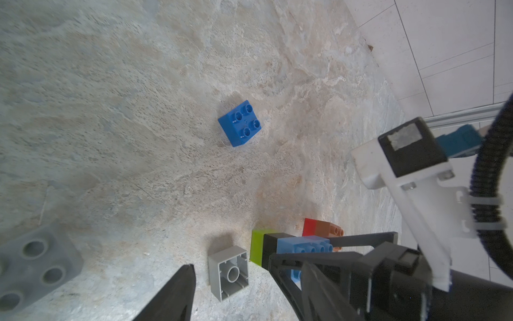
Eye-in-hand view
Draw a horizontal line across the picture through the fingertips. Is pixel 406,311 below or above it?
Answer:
Below
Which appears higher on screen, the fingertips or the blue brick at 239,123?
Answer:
The blue brick at 239,123
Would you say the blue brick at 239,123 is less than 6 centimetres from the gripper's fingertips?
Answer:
Nope
